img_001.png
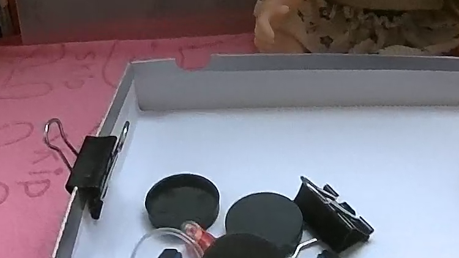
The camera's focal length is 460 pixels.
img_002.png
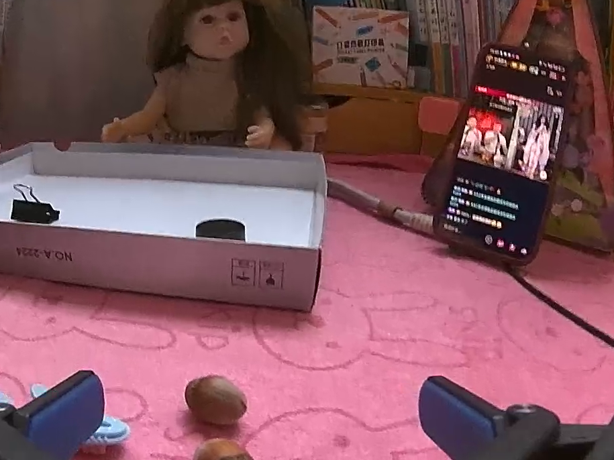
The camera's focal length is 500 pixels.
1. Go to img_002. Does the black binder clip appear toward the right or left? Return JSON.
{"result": "left"}
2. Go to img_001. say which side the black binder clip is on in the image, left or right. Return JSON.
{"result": "right"}
